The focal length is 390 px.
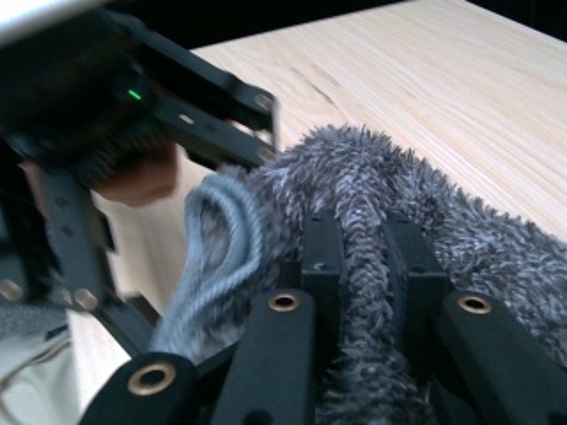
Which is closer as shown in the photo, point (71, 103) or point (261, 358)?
point (261, 358)

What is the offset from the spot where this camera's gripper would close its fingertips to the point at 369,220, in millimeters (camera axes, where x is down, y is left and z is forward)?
(-5, -2, -20)

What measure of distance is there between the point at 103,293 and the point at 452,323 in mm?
113

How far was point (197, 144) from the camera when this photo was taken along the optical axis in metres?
0.151

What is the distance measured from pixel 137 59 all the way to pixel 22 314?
3.819 feet

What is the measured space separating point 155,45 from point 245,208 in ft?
0.298

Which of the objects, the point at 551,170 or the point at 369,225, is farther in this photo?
the point at 551,170

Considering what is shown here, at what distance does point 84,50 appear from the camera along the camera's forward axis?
127 millimetres

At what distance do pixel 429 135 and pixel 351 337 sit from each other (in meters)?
0.312

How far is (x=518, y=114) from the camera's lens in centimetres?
36.3

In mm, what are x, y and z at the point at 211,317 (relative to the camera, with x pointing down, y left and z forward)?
(24, 16, 89)

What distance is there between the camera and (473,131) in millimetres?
346

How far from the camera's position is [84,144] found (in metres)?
0.141

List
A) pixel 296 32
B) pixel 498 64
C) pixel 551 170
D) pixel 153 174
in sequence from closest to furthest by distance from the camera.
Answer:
pixel 153 174 < pixel 551 170 < pixel 498 64 < pixel 296 32

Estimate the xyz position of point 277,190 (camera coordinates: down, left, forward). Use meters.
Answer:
(-0.006, 0.001, 0.098)

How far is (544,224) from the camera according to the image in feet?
0.867

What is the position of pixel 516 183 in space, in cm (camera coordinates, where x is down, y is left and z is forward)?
(-2.4, -18.9, 29.5)

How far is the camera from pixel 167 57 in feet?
0.489

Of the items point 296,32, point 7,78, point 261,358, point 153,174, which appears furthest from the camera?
point 296,32

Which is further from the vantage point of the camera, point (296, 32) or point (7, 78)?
point (296, 32)

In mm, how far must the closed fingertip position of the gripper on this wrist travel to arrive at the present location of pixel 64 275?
95

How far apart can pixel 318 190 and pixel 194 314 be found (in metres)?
0.042

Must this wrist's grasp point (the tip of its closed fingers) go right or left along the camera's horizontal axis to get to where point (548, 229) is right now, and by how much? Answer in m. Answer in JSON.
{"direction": "right", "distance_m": 0.172}

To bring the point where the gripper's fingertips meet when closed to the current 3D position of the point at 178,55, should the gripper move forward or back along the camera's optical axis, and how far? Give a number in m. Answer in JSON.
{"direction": "forward", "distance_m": 0.040}

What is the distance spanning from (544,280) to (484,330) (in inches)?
1.65

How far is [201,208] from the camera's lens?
0.329ft

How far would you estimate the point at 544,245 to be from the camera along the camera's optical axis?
90mm
